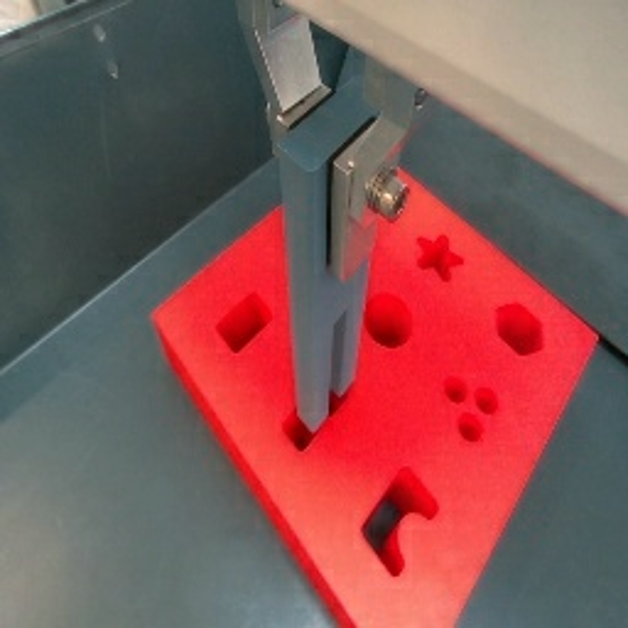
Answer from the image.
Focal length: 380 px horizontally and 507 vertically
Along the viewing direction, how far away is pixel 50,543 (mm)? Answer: Approximately 245 mm
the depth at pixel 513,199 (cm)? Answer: Approximately 35.6 cm
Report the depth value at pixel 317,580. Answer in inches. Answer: Approximately 8.6 in
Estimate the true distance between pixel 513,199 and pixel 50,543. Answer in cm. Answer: Approximately 42.2 cm
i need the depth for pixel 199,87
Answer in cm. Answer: Approximately 33.6 cm
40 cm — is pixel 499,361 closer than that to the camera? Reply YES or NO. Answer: YES
